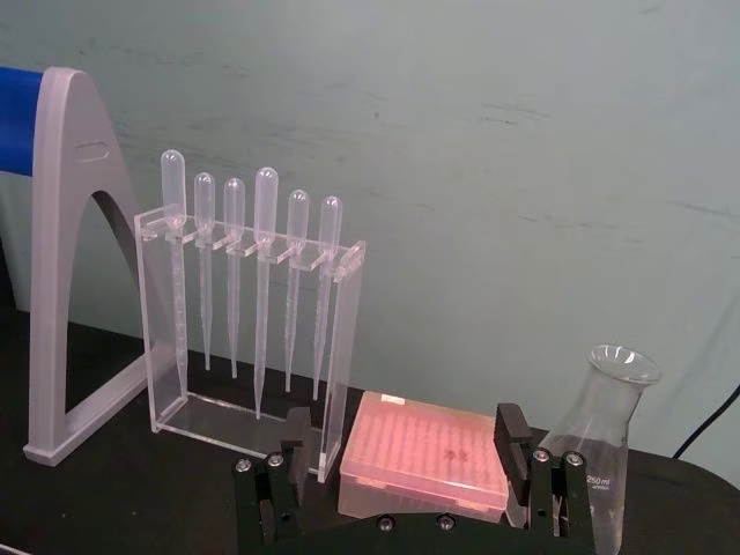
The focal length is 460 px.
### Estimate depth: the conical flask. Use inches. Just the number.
11.4

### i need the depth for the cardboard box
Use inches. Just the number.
not visible

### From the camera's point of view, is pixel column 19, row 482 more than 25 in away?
nope

